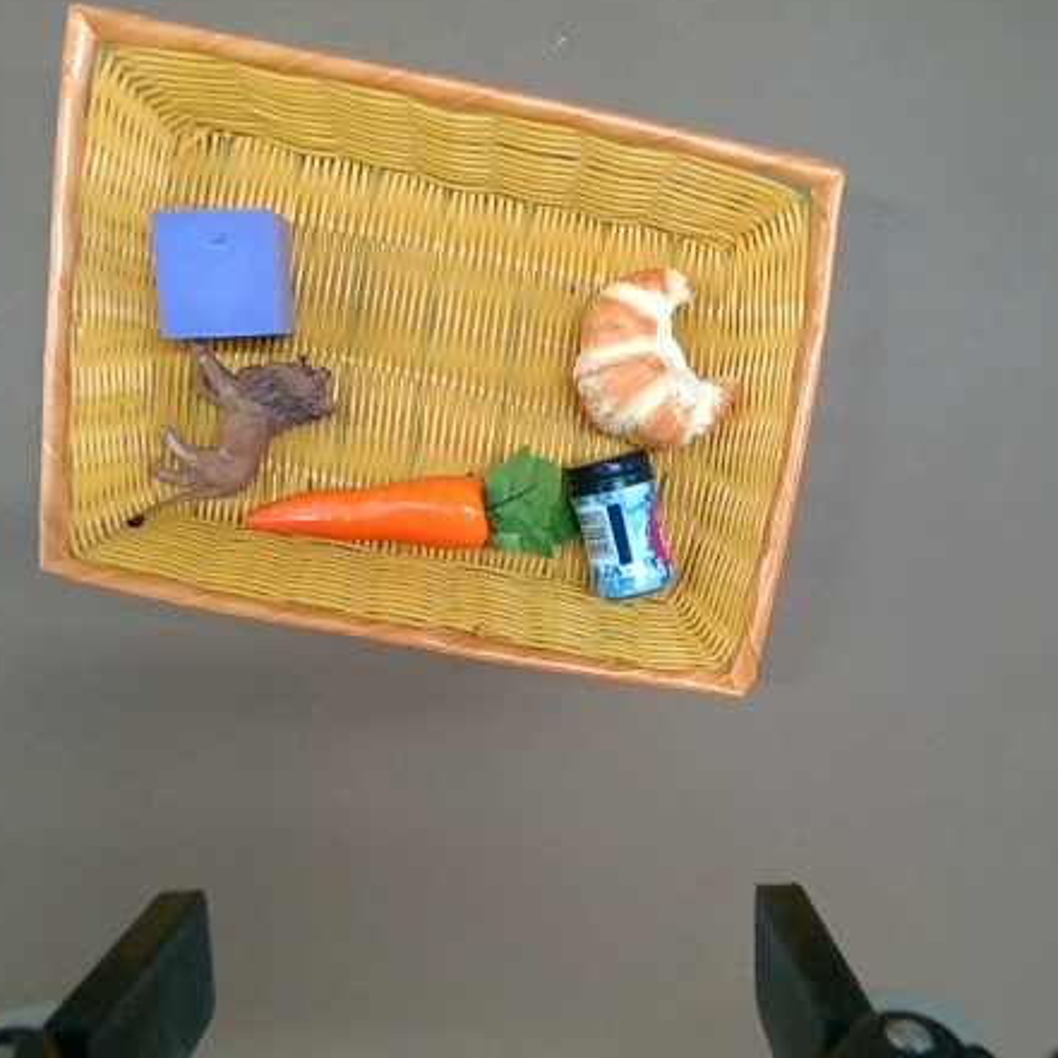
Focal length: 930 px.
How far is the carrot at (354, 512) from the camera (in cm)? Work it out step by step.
Real span: about 13.8 cm
Edge pixels: (250, 512), (485, 512)
Apparent span = 485 - 250 = 235 px
Depth = focal length * real span / apparent span = 930 * 13.8 / 235 = 54.6 cm
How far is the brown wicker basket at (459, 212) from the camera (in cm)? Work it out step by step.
Real span: about 39.1 cm
Edge pixels: (48, 289), (808, 429)
Apparent span = sqrt((808 - 48)^2 + (429 - 289)^2) = 773 px
Depth = focal length * real span / apparent span = 930 * 39.1 / 773 = 47.0 cm
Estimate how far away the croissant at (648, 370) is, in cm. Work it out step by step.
Real span: about 9.5 cm
Edge pixels: (607, 288), (686, 445)
Apparent span = sqrt((686 - 607)^2 + (445 - 288)^2) = 176 px
Depth = focal length * real span / apparent span = 930 * 9.5 / 176 = 50.2 cm
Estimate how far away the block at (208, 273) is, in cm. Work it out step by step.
Real span: about 6.4 cm
Edge pixels: (157, 273), (289, 273)
Apparent span = 289 - 157 = 132 px
Depth = focal length * real span / apparent span = 930 * 6.4 / 132 = 45.1 cm
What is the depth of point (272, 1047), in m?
0.60
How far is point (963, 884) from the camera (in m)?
0.60
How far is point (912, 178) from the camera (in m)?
0.53
